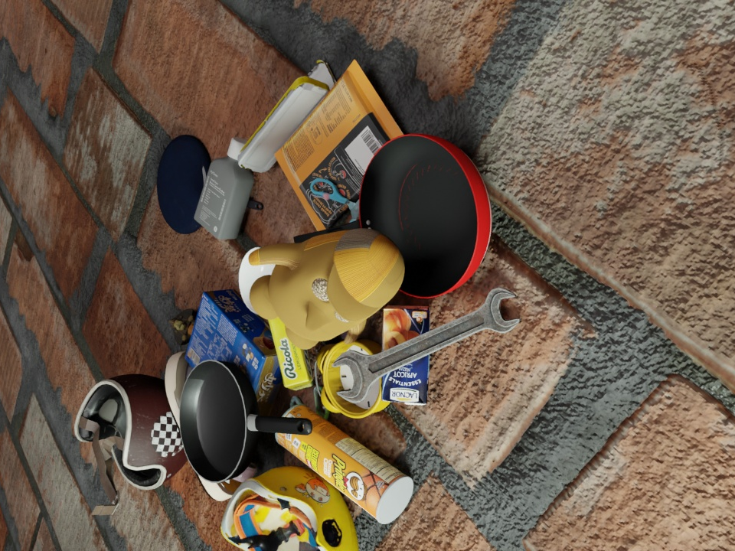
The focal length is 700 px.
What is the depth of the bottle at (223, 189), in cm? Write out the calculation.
Endpoints: (241, 138), (214, 236)
Real span: about 18.1 cm
Span in the image = sqrt((241 - 214)^2 + (236 - 138)^2) = 102 px
Distance = focal length * real span / span in the image = 700 * 18.1 / 102 = 124.2 cm
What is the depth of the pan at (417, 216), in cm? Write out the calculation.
Endpoints: (423, 134), (423, 298)
Real span: about 22.7 cm
Span in the image = 298 - 134 = 164 px
Distance = focal length * real span / span in the image = 700 * 22.7 / 164 = 96.9 cm
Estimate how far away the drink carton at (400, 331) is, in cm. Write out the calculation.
Endpoints: (406, 306), (406, 404)
Real span: about 13.3 cm
Span in the image = 404 - 306 = 98 px
Distance = focal length * real span / span in the image = 700 * 13.3 / 98 = 95.0 cm
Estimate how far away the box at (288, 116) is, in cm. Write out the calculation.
Endpoints: (238, 164), (333, 75)
Real span: about 20.8 cm
Span in the image = sqrt((333 - 238)^2 + (164 - 75)^2) = 130 px
Distance = focal length * real span / span in the image = 700 * 20.8 / 130 = 112.0 cm
